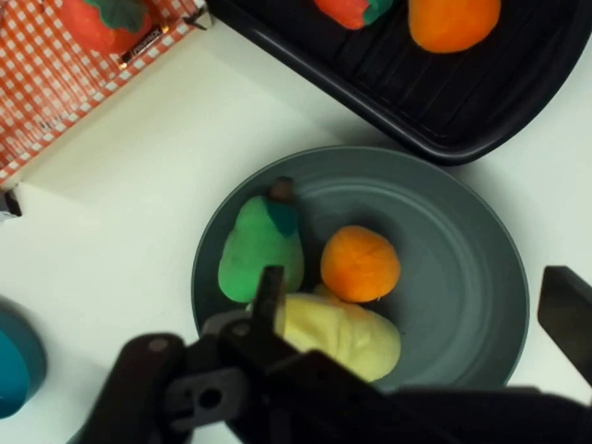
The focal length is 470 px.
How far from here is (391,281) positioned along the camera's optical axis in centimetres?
32.7

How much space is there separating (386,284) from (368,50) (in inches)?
6.33

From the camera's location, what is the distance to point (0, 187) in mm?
319

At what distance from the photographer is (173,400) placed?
10.0 cm

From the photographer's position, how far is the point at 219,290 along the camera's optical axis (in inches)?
15.02

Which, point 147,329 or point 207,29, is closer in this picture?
point 207,29

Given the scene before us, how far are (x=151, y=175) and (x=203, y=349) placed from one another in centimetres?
29.0

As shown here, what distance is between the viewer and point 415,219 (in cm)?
34.4

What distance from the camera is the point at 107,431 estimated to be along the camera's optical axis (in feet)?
0.28

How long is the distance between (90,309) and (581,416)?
42.5 centimetres

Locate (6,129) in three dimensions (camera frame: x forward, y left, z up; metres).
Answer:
(0.385, 0.227, 0.073)

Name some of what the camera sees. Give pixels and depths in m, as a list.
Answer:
- red toy [105,20]: 0.303 m
- green toy [262,253]: 0.320 m

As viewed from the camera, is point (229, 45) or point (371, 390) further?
point (229, 45)

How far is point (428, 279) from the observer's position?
359 millimetres

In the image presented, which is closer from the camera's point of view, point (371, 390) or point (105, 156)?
point (371, 390)

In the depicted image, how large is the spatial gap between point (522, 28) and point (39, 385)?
502 mm

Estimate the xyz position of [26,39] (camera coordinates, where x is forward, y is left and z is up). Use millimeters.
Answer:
(363, 200, 136)

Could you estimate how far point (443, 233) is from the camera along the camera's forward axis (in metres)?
0.34
